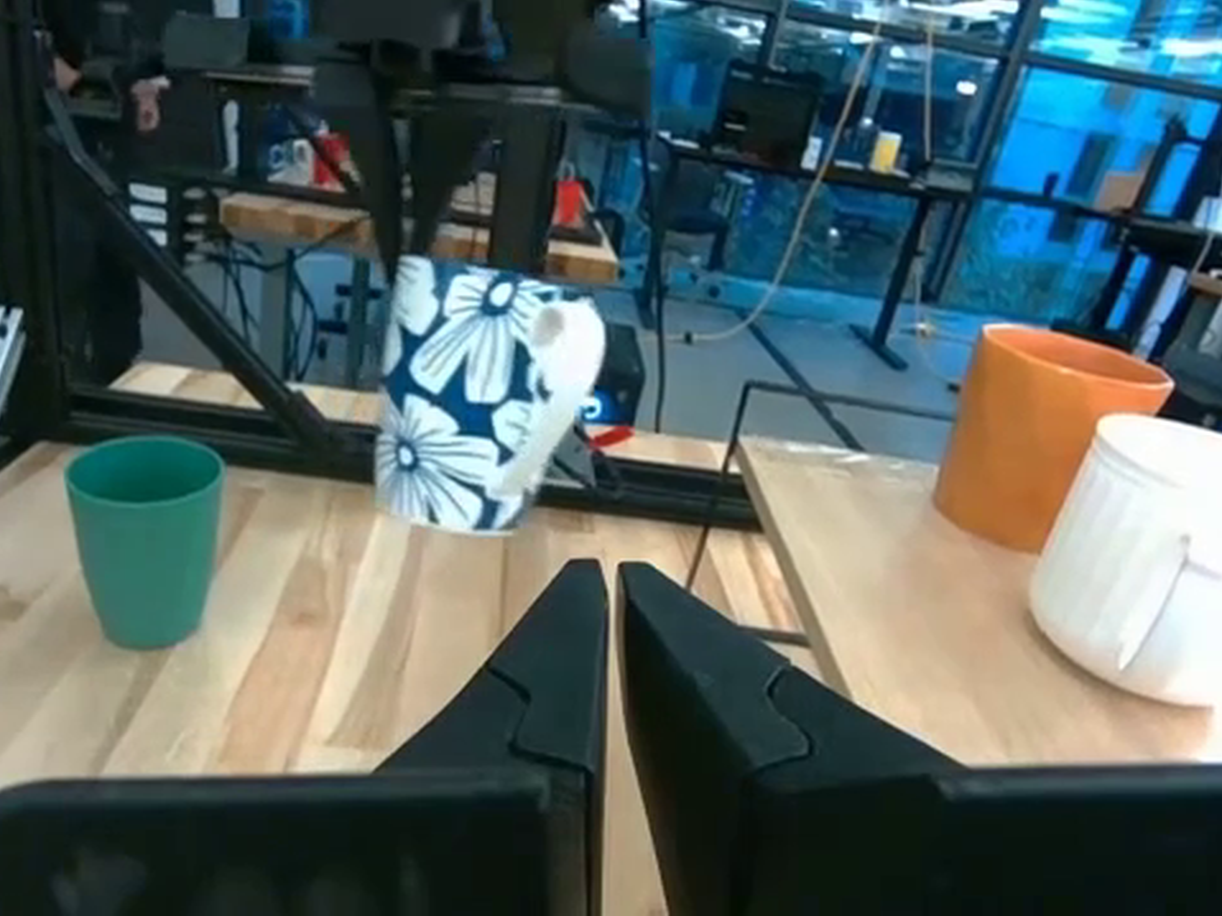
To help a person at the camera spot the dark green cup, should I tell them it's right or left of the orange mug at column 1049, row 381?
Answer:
Left.
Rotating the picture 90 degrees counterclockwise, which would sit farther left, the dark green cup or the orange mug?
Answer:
The orange mug.
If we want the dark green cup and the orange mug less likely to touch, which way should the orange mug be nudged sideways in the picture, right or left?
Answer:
Right.
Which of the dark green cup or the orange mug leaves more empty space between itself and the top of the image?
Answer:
The dark green cup.
